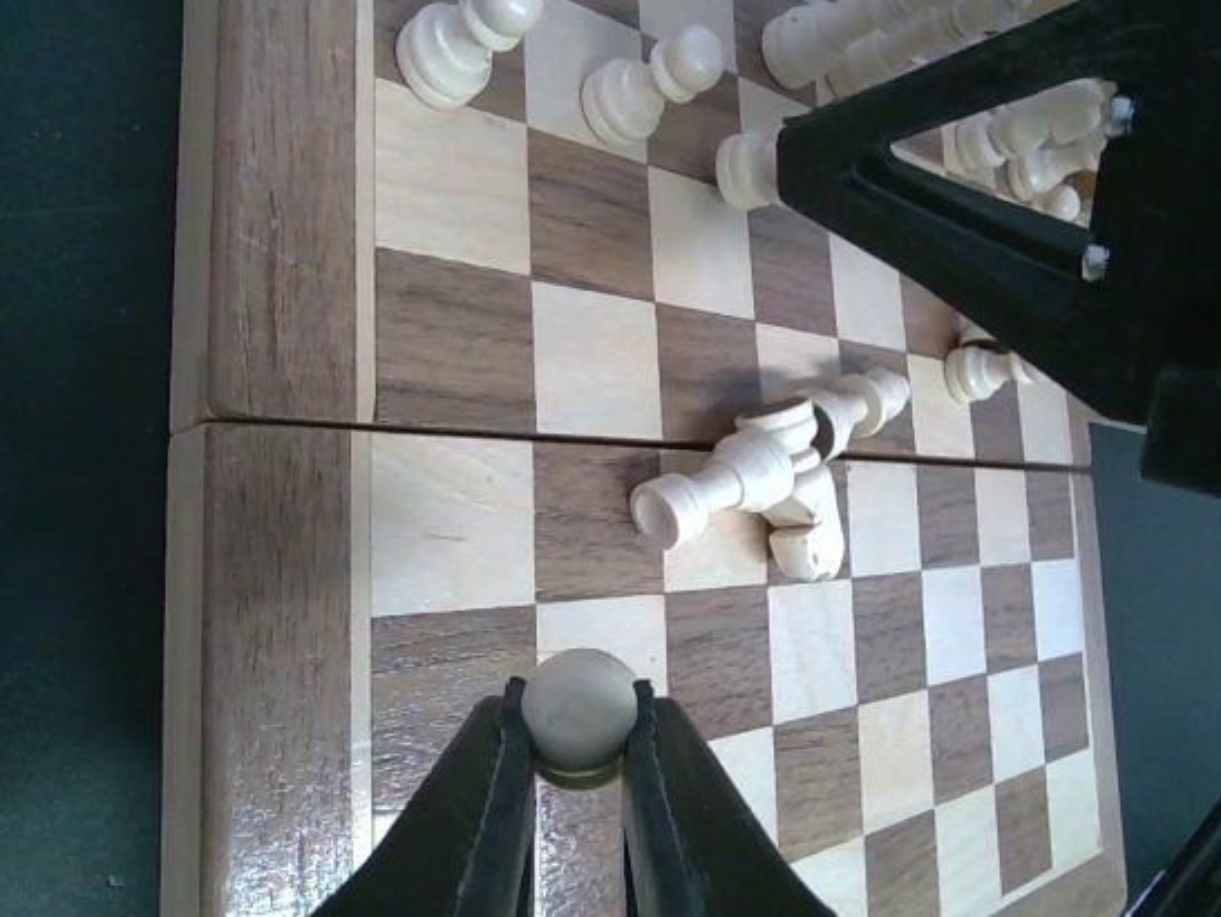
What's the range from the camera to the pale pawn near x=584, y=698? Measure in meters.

0.082

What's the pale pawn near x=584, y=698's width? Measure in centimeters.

1.0

